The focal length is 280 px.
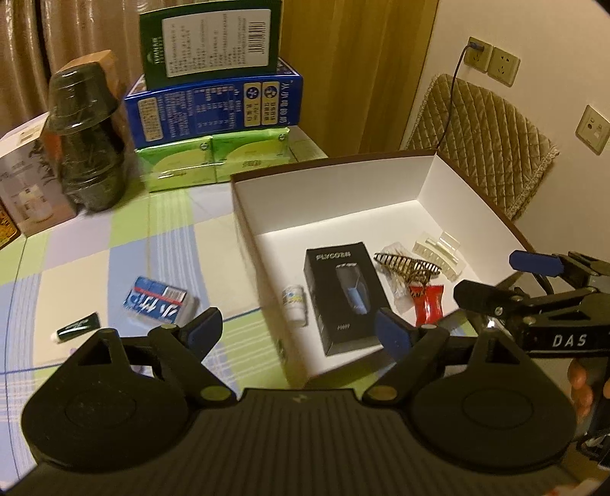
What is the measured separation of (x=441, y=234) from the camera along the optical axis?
0.448 m

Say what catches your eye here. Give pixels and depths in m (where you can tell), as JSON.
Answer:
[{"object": "dark green tube", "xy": [78, 326], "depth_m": 0.273}, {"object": "open white-lined box", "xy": [343, 191], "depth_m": 0.406}, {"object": "blue-and-white pack", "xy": [158, 301], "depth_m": 0.295}, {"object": "small white bottle", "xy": [296, 305], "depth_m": 0.315}, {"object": "clear clip", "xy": [439, 248]}, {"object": "cable", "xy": [477, 48]}]

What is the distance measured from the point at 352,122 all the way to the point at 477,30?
48.5 centimetres

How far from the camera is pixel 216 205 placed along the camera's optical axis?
445 millimetres

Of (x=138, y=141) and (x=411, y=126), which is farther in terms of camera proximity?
(x=411, y=126)

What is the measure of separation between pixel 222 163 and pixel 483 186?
62.8cm

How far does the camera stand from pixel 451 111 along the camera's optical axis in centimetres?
64.5

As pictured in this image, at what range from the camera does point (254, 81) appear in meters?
0.365

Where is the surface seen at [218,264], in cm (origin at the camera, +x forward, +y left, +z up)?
(37.4, 11.2, -2.5)

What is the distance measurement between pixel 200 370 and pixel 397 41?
2.807 feet

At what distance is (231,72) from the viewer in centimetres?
35.0

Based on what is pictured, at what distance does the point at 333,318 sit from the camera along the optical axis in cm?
29.1

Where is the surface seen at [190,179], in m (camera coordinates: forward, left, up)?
(0.450, 0.189, 0.113)

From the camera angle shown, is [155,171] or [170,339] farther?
[155,171]

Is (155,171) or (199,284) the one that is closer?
(199,284)

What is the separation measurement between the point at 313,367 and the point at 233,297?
0.426ft

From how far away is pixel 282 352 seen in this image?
0.259 m

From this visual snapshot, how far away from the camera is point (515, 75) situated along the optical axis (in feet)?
1.553
